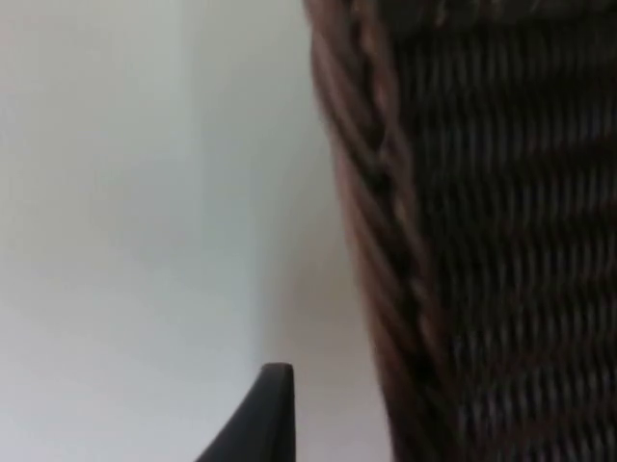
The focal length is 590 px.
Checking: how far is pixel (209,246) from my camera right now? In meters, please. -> 0.178 meters.
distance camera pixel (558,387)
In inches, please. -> 8.2 inches.
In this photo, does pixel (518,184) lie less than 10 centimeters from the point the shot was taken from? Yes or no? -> No.
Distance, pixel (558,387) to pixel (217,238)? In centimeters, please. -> 12.9 centimeters.
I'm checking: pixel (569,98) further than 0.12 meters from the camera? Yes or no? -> Yes.
